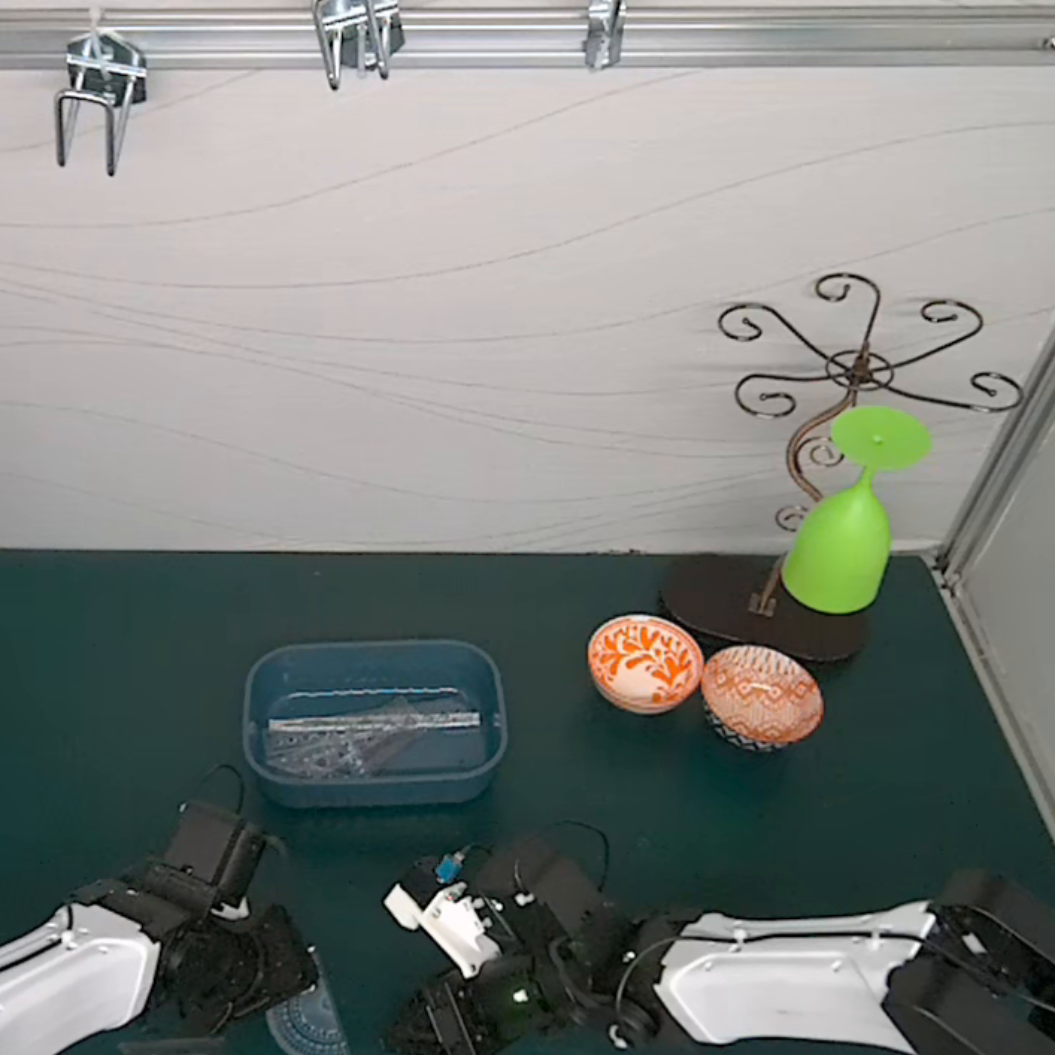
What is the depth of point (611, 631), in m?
1.11
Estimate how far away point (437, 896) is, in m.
0.81
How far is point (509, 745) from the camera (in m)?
1.00
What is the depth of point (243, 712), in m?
1.02
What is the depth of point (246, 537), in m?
1.25
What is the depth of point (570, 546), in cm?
125.8
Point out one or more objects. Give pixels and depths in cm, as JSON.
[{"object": "blue plastic storage box", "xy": [327, 722], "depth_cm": 108.0}, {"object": "long thin clear ruler", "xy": [357, 722], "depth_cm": 107.7}, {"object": "clear stencil template ruler", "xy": [348, 746], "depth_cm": 106.4}, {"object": "black metal cup stand", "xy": [740, 605], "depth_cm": 117.3}, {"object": "green plastic goblet", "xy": [840, 552], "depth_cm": 92.8}]
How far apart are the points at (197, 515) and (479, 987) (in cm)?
64.6
